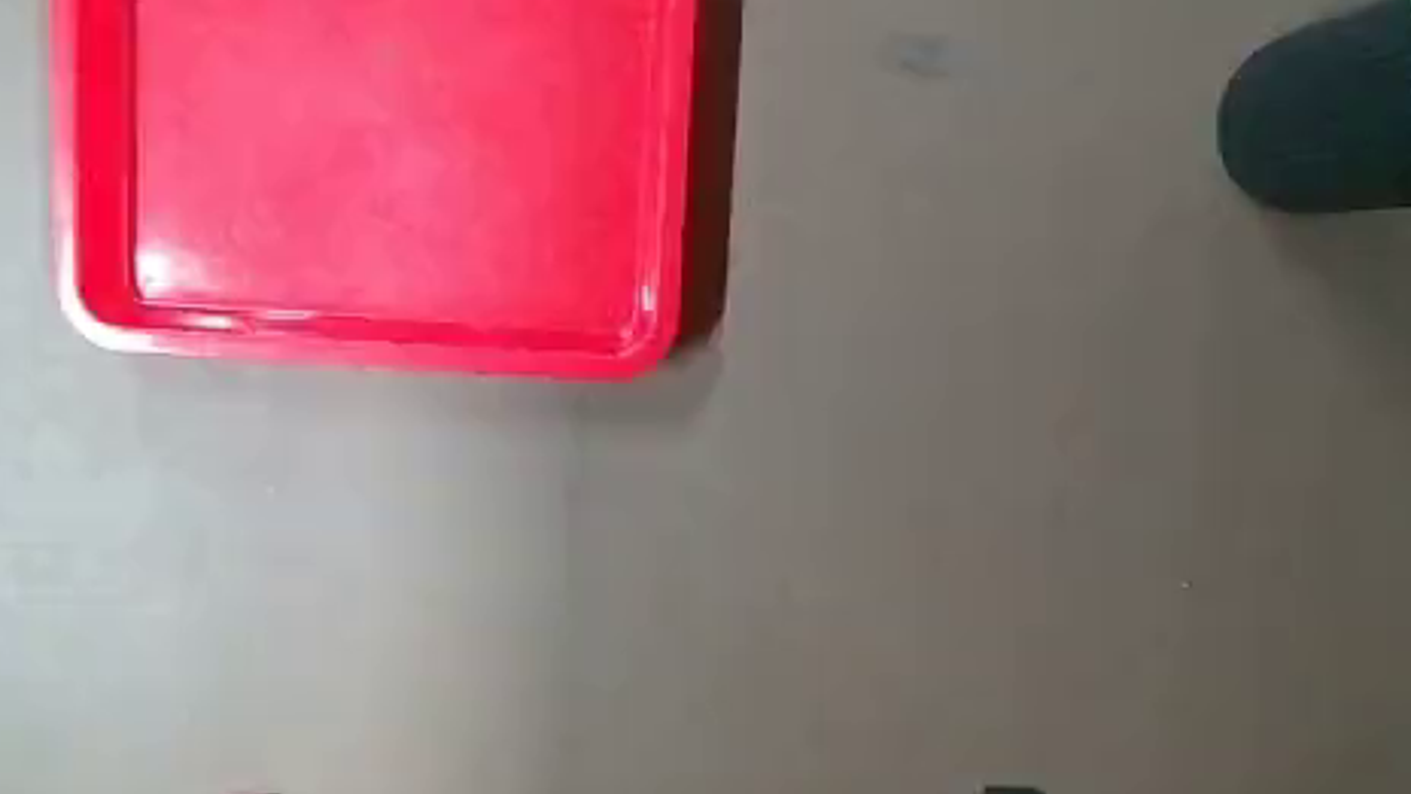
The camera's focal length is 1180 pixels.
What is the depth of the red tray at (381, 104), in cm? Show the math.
Actual size ~ 35.3 cm
Edge pixels: (53, 89), (730, 123)
Size in pixels = sqrt((730 - 53)**2 + (123 - 89)**2) = 678 px
Distance from the camera = focal length * actual size / size in pixels = 1180 * 35.3 / 678 = 61.4 cm
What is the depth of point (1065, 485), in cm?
64.7
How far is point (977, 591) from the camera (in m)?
0.656
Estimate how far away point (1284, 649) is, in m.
0.654
